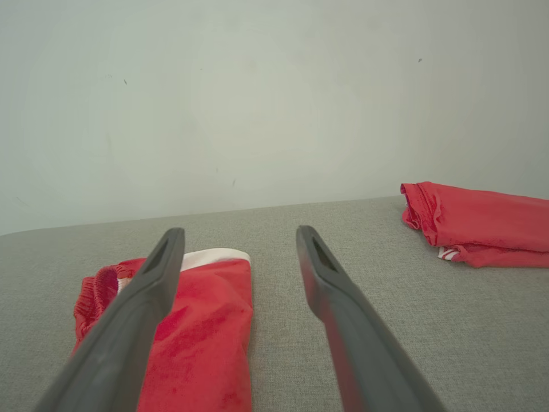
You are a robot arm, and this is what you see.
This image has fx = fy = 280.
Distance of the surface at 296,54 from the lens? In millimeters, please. About 547 millimeters.
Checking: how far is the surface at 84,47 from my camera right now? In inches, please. About 21.4 inches.
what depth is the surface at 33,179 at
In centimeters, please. About 65.3 centimeters.
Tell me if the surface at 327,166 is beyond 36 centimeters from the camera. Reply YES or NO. YES.
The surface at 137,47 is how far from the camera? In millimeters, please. About 543 millimeters.
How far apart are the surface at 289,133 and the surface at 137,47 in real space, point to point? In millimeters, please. About 344 millimeters.
